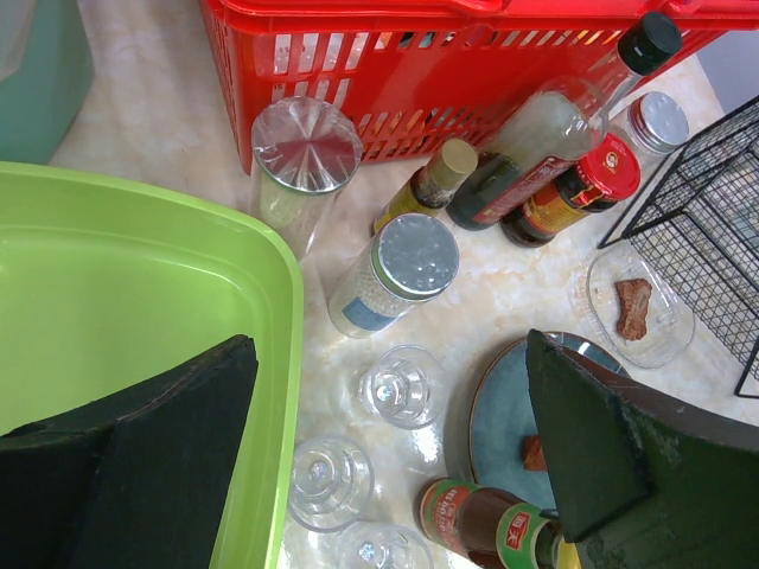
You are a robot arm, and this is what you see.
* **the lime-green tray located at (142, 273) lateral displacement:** 7.9 inches left
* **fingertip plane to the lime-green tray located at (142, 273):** 6.5 inches
